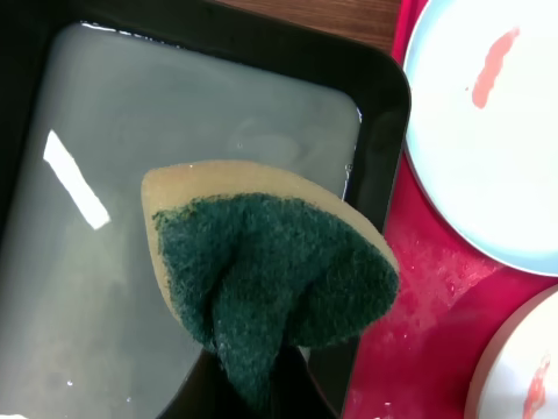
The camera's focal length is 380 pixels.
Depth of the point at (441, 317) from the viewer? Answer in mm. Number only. 222
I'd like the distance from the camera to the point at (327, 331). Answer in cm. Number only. 8.1
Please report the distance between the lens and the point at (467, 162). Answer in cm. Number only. 22.3
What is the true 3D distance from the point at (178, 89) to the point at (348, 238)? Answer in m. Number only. 0.156
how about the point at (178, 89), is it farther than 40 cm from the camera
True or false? False
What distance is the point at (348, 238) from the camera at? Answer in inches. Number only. 3.0
